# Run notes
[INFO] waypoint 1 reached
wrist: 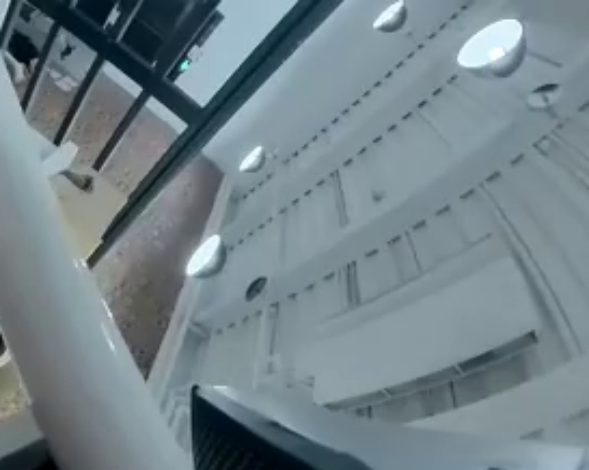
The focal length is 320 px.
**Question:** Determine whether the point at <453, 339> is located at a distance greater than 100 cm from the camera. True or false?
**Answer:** True

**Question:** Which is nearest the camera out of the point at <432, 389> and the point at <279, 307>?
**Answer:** The point at <432, 389>

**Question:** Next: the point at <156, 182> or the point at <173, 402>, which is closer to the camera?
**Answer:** The point at <156, 182>

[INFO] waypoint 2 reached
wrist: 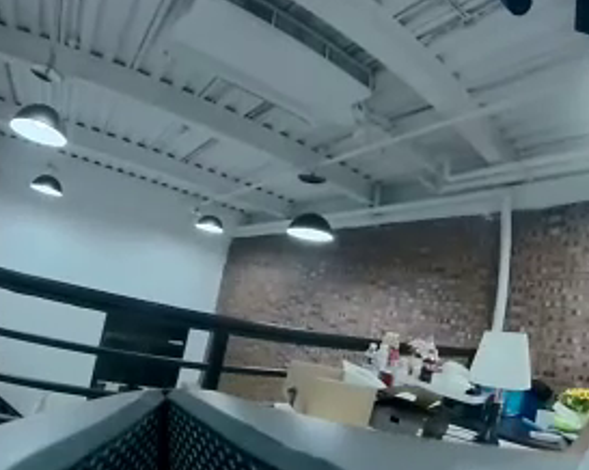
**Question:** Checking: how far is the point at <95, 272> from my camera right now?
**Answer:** 464 cm

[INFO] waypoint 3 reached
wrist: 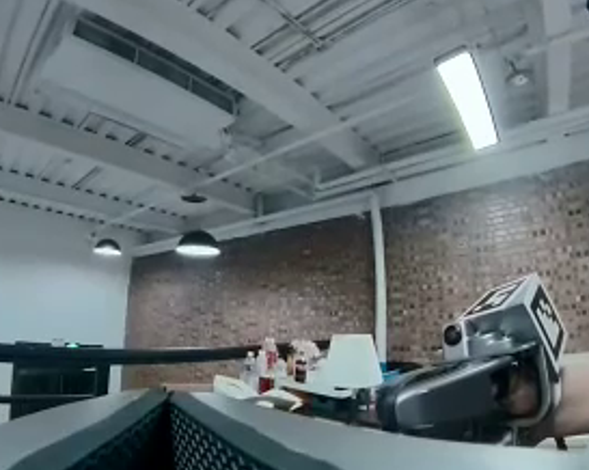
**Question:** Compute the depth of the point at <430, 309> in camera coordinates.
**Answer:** 346 cm

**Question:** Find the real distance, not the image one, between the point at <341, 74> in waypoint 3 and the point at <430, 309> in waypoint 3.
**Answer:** 242 cm

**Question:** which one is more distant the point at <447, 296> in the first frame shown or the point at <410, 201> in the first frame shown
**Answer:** The point at <410, 201> in the first frame shown

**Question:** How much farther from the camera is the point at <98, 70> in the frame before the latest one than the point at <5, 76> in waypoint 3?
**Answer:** 64 cm

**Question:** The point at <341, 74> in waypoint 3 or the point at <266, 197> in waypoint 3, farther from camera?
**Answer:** The point at <266, 197> in waypoint 3

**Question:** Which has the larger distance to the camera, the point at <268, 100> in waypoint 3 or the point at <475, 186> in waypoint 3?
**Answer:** The point at <475, 186> in waypoint 3

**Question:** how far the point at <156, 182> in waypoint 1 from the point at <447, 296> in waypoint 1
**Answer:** 186 cm

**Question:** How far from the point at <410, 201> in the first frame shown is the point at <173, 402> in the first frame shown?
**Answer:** 312 cm

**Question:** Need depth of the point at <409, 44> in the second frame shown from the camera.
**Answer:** 209 cm

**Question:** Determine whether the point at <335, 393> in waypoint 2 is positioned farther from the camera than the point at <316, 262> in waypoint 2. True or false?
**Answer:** False

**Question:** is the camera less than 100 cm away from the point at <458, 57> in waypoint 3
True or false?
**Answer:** False

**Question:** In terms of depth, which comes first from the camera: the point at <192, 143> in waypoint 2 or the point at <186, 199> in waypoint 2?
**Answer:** The point at <192, 143> in waypoint 2

